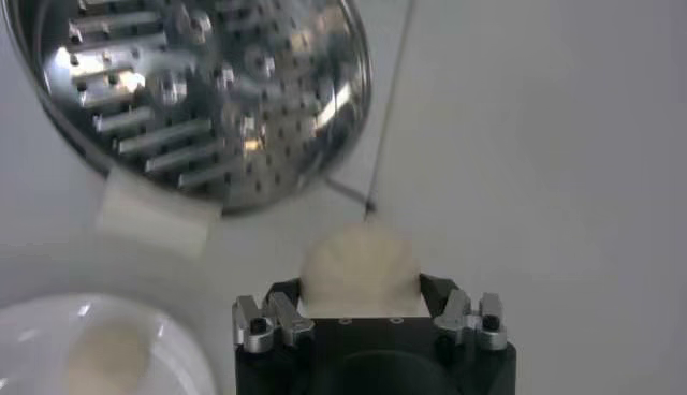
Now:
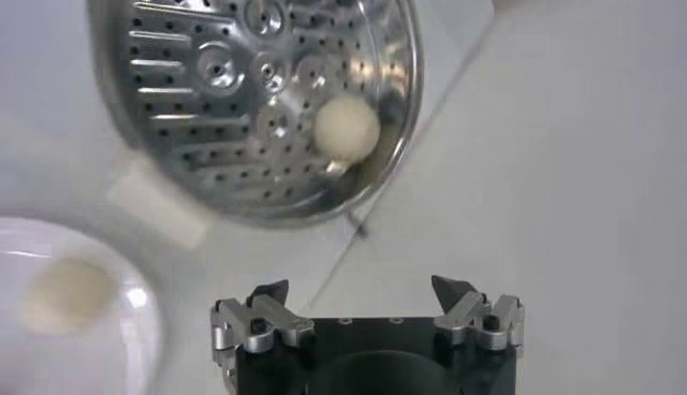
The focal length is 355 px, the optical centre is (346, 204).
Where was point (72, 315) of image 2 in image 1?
[117, 379]
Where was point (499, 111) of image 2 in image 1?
[454, 47]
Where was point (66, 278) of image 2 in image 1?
[98, 344]
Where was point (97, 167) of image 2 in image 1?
[93, 229]
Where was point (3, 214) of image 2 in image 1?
[19, 301]
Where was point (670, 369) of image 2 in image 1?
out of view
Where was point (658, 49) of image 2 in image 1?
out of view
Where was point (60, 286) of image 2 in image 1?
[96, 353]
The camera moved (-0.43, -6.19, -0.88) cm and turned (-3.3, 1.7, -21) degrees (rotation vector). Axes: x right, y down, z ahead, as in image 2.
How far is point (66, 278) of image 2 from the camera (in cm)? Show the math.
In image 1: (98, 344)
Lens distortion: small
With the camera's turn undone = (98, 344) rotated by (3.3, -1.7, 21) degrees = (55, 224)
Disparity in y = 224 - 278 = -54 px
Pixels from centre = 224 - 204 = 20 px
Depth = (focal length · move down - pixels from centre · move ahead) / disparity = (355 · (-6.19) - 20 · (-0.88)) / (-54) = (-2197.45 - (-17.6)) / (-54) = -2179.85 / (-54) = 40.4 cm
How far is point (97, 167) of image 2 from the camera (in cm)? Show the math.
In image 1: (93, 229)
Lens distortion: small
With the camera's turn undone = (93, 229) rotated by (3.3, -1.7, 21) degrees = (87, 113)
Disparity in y = 113 - 167 = -54 px
Pixels from centre = 113 - 204 = -91 px
Depth = (focal length · move down - pixels from centre · move ahead) / disparity = (355 · (-6.19) - (-91) · (-0.88)) / (-54) = (-2197.45 - 80.08) / (-54) = -2277.53 / (-54) = 42.2 cm
